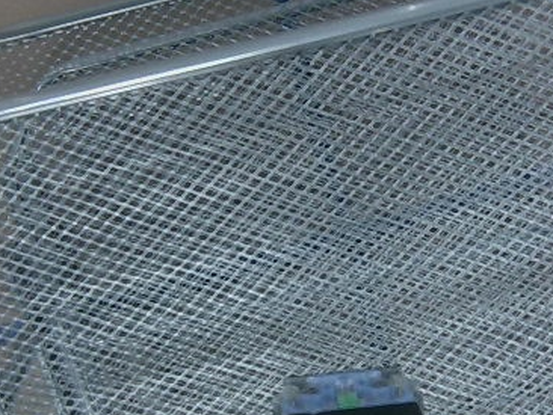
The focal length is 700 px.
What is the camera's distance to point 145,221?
28.6cm

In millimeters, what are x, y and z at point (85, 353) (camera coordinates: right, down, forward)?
(-83, 64, 307)

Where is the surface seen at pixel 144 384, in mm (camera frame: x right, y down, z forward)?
(-58, 78, 307)

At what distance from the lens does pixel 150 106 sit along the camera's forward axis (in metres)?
0.19

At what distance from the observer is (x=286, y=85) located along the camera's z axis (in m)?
0.18

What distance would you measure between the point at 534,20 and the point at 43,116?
0.13 meters

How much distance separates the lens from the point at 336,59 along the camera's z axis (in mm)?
184

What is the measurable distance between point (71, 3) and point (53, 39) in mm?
107

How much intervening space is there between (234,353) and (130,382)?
0.05 m

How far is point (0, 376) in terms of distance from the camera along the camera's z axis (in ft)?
0.81

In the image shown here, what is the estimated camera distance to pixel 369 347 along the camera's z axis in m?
0.30

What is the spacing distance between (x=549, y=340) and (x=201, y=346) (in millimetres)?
151

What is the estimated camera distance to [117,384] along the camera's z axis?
1.005ft

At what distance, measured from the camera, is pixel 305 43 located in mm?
181

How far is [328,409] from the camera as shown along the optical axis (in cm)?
16.4

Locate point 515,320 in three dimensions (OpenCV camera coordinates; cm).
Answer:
(10.3, 4.9, 29.6)
